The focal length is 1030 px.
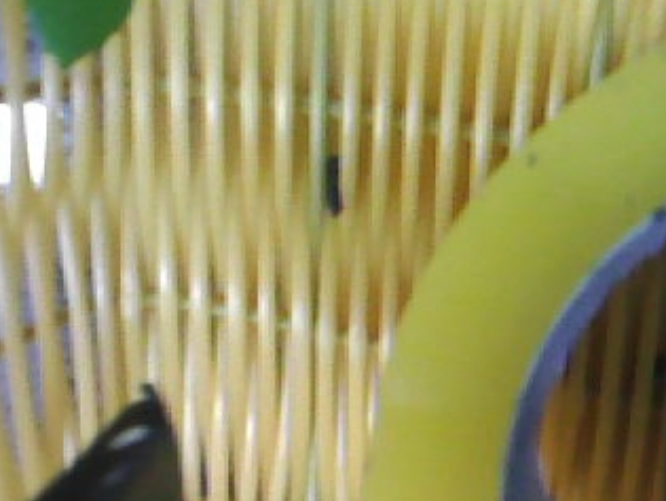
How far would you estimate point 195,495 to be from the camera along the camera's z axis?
0.187m

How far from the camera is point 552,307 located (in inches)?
4.39

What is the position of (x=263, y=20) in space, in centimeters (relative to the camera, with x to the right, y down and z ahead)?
(-1.1, -3.6, 16.2)

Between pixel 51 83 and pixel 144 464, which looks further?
pixel 51 83

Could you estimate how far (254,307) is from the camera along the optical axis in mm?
176

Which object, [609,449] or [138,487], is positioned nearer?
[138,487]

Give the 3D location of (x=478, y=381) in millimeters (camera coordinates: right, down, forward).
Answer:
(16, 14, 114)

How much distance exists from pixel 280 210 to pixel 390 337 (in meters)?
0.028

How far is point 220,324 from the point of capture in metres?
0.178

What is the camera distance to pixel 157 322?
0.179 meters

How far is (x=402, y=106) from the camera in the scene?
0.534 ft

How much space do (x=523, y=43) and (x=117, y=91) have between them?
6.5 cm

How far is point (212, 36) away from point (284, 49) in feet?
0.039

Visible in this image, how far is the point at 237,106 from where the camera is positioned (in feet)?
0.547

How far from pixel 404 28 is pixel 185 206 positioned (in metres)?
0.046

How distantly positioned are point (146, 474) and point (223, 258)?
0.217 feet

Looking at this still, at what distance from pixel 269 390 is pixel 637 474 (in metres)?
0.063

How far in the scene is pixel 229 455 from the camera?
0.599 feet

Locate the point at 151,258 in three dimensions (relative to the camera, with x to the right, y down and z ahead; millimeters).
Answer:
(-30, 1, 174)

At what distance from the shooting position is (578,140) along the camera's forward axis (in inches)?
4.37

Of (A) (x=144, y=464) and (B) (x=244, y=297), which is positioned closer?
(A) (x=144, y=464)
